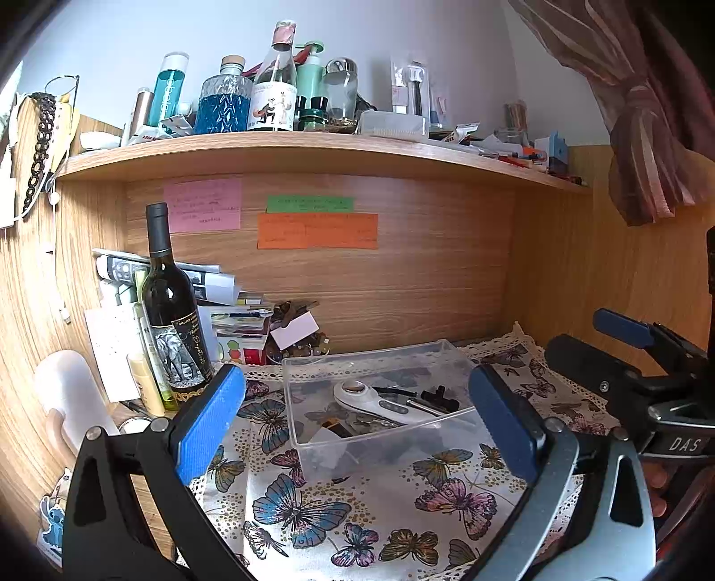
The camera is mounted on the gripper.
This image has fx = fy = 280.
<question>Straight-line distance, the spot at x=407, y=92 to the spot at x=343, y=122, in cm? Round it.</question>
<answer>22</answer>
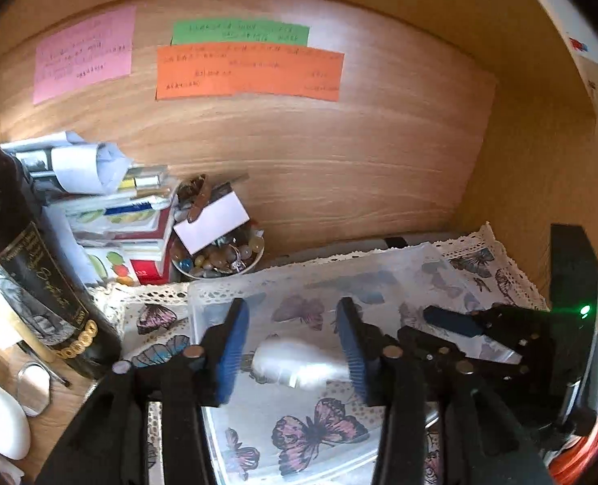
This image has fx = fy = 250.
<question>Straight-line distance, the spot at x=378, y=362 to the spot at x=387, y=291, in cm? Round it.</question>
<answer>24</answer>
